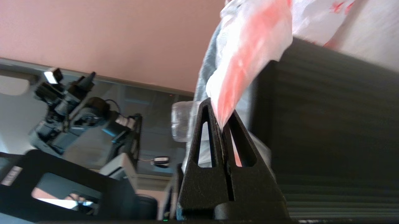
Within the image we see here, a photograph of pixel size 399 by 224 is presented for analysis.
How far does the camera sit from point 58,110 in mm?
693

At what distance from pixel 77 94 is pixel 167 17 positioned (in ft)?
1.367

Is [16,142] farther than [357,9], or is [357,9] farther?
[16,142]

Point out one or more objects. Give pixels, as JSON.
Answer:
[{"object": "full trash bag", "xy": [249, 62]}]

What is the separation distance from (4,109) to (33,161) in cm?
71.4

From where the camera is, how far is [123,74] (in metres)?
0.861

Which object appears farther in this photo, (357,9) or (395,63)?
(357,9)

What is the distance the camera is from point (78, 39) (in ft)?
2.495

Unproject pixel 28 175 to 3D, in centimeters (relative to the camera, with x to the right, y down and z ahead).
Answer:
(-36.0, 13.0, 41.2)

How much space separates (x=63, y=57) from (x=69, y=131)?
30.5 cm

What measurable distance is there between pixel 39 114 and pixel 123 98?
1.322 ft

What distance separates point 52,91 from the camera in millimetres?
657

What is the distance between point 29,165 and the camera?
42.6cm

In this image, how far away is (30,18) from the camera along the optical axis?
27.81 inches

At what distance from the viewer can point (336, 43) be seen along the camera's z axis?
40.2 centimetres

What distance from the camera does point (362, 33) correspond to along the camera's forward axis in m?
0.364

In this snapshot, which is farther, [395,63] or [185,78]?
[185,78]

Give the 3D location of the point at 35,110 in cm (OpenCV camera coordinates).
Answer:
(-76.4, -1.2, 91.4)
